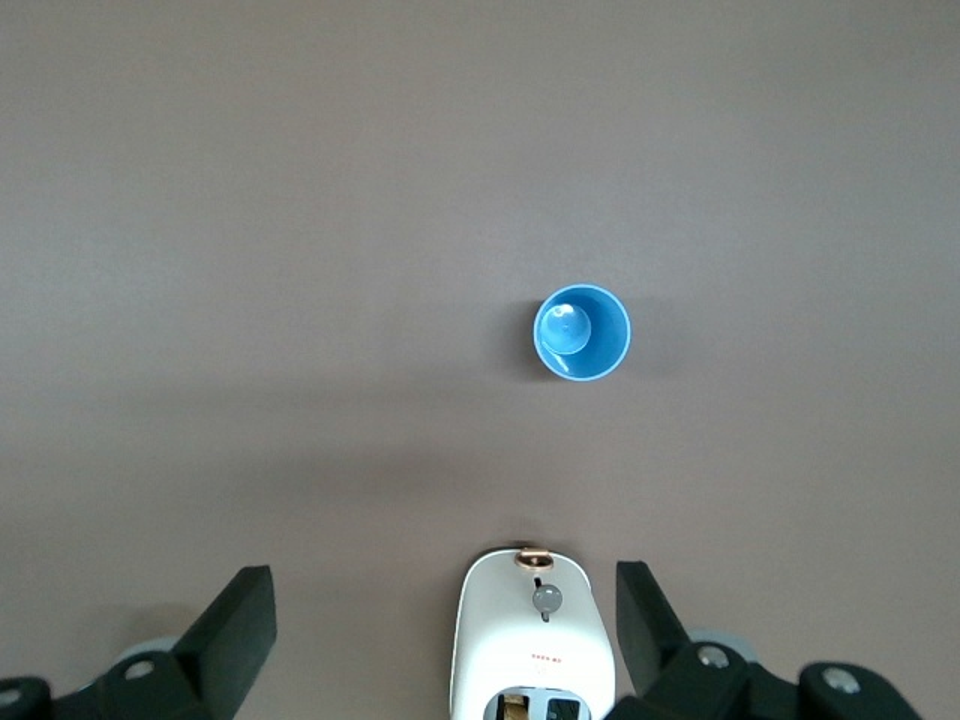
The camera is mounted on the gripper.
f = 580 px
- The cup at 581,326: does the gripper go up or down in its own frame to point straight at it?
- Shift up.
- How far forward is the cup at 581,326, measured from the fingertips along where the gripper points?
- Estimated 42.5 cm.
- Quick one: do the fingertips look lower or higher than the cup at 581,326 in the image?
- In the image, the fingertips appear lower than the cup at 581,326.
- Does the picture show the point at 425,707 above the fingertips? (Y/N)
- N.
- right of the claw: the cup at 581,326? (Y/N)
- Y
